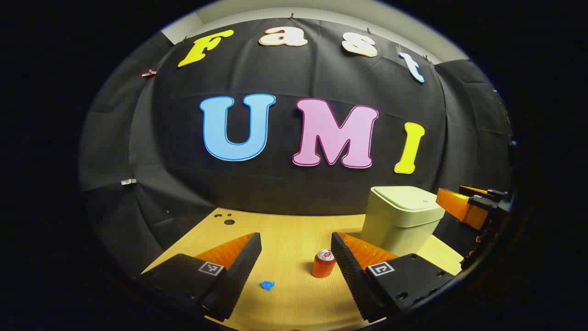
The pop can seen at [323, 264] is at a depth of 296 mm.
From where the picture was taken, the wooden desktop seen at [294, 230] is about 587 mm away.
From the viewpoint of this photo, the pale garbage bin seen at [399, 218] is 229 mm away.
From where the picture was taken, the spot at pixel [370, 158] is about 562 mm away.
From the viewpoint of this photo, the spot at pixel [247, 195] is 656 mm away.
